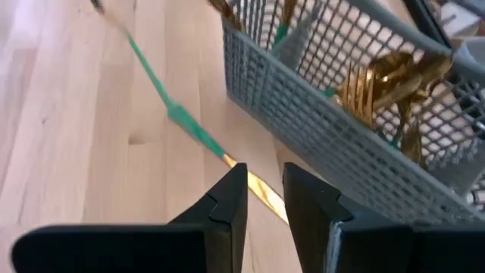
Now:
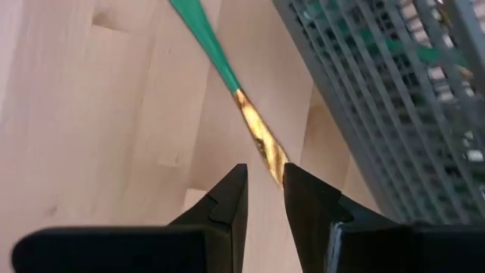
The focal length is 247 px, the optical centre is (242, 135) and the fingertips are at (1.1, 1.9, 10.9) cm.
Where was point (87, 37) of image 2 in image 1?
[127, 153]
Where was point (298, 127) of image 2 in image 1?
[272, 166]
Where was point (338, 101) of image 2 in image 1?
[295, 143]
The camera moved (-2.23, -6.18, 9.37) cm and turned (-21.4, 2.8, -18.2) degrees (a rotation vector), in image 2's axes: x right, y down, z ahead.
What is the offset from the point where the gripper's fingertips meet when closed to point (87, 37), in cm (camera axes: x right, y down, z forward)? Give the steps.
Same point in image 1: (127, 153)
Lens distortion: small
Without the rotation = (127, 153) rotated by (21.4, -2.8, 18.2) degrees = (118, 15)
Disparity in x = 118 - 87 = 31 px
Pixels from centre = 118 - 242 = -124 px
Depth = (focal length * move right - pixels from centre * move ahead) / disparity = (247 * (-2.23) - (-124) * 9.37) / 31 = (-550.81 - (-1161.88)) / 31 = 611.07 / 31 = 19.7 cm
Right of the camera ~ -12.6 cm
Down from the camera ~ -7.9 cm
From the fingertips = (right, down, depth) - fingertips = (-12.6, -7.9, 19.7) - (1.1, 1.9, 10.9) = (-13.7, -9.8, 8.8) cm
Would the fingertips close on that exact spot? no
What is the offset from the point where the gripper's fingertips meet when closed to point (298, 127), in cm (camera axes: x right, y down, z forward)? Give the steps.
Same point in image 1: (272, 166)
Lens distortion: small
Without the rotation = (272, 166) rotated by (21.4, -2.8, 18.2) degrees = (264, 80)
Disparity in y = 80 - 127 = -47 px
Pixels from centre = 80 - 135 = -55 px
Depth = (focal length * move down - pixels from centre * move ahead) / disparity = (247 * (-6.18) - (-55) * 9.37) / (-47) = (-1526.46 - (-515.35)) / (-47) = -1011.11 / (-47) = 21.5 cm
Right of the camera = (x - centre x) * depth / focal length = (298 - 242) * 21.5 / 247 = 4.9 cm
Down from the camera = (y - centre y) * depth / focal length = (127 - 135) * 21.5 / 247 = -0.7 cm
From the fingertips = (right, down, depth) - fingertips = (4.9, -0.7, 21.5) - (1.1, 1.9, 10.9) = (3.8, -2.6, 10.6) cm
Would the fingertips close on that exact spot? no
